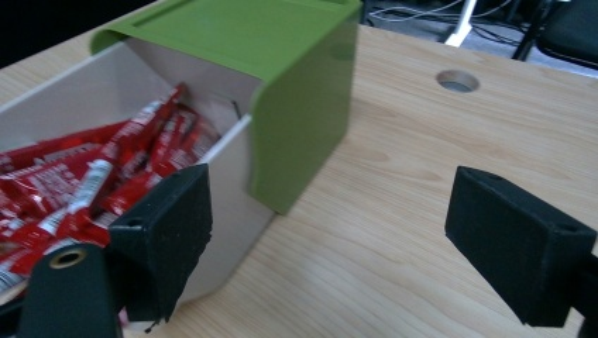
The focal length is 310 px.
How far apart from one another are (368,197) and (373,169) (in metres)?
0.03

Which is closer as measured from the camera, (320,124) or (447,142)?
(320,124)

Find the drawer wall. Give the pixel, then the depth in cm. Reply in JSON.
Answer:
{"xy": [226, 183], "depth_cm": 16.2}

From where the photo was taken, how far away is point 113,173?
0.17 meters

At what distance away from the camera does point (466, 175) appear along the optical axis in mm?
86

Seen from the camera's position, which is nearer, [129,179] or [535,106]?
[129,179]

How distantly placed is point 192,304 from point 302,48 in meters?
0.18

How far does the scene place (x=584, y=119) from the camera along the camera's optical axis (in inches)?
12.54

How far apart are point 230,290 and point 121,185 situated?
10.4cm

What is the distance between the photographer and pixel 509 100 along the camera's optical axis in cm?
34.3

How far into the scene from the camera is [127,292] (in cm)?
6.5

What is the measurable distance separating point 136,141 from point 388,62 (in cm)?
33.1

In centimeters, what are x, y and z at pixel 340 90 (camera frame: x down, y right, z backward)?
(-6.5, 3.5, -25.2)

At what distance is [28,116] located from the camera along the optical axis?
0.18 metres

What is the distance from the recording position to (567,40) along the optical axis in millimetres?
754

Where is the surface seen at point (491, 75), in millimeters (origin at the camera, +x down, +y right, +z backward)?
(-117, 240, -377)

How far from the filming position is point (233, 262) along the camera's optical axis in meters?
0.21

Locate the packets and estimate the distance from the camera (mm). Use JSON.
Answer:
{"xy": [106, 175], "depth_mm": 161}
